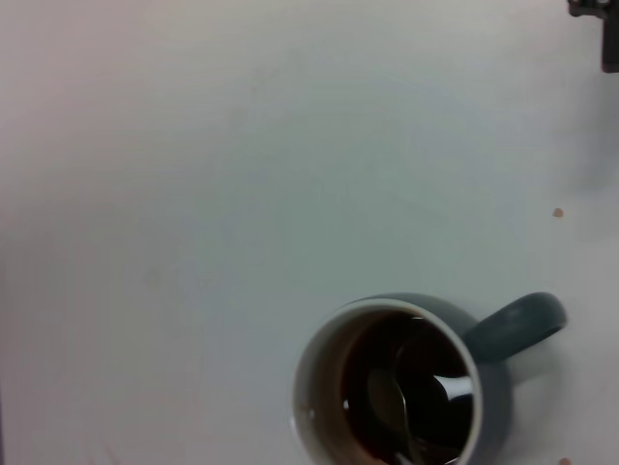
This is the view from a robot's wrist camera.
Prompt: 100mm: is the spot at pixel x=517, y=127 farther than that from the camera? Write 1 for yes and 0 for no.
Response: 1

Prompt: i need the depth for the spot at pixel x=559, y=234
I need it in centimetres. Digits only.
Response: 30.1

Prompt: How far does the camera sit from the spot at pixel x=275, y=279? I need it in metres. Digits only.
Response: 0.358

